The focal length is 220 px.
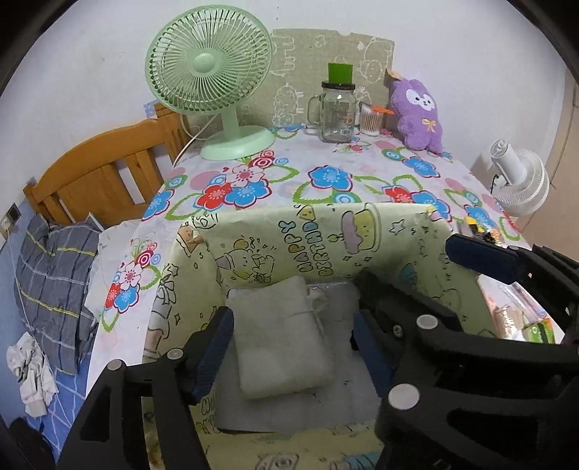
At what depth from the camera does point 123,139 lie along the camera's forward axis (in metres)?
0.443

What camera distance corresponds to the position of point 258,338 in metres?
0.156

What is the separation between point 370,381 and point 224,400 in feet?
0.389

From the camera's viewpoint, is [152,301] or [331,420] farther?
[152,301]

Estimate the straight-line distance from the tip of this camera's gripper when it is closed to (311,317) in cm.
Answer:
3.7

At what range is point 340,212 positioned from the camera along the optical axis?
0.150 metres

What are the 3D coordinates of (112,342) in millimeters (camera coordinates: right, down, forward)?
(-204, 102, 176)

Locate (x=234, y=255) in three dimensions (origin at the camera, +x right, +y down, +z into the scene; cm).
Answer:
(-4.5, 0.2, 17.1)

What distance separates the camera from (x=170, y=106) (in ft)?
0.947

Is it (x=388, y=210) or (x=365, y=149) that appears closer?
(x=388, y=210)

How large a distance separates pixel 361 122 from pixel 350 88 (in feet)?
0.478

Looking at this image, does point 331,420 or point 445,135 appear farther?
point 445,135

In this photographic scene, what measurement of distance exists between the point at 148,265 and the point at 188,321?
0.173 m

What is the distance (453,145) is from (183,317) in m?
0.886

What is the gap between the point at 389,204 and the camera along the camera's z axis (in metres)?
0.149

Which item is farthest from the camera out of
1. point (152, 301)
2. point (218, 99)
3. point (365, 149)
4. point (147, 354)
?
point (365, 149)

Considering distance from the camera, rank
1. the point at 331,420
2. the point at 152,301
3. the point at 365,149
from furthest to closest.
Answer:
the point at 365,149 > the point at 152,301 > the point at 331,420

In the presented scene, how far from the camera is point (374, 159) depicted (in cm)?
39.7

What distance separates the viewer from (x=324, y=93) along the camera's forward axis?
376mm

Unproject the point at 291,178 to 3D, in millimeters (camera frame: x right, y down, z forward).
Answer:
(-1, -123, 353)

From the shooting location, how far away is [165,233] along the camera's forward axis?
0.285 metres

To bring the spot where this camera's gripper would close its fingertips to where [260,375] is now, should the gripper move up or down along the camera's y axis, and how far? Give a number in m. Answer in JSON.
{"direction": "down", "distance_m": 0.052}

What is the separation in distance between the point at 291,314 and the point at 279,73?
55.7cm

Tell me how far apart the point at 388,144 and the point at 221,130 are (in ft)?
1.413

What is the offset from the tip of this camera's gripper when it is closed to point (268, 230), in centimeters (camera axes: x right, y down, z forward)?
(-1.6, -5.1, 2.3)

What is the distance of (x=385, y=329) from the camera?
0.252ft

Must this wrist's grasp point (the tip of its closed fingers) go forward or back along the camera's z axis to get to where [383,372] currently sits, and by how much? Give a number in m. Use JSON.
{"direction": "back", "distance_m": 0.066}
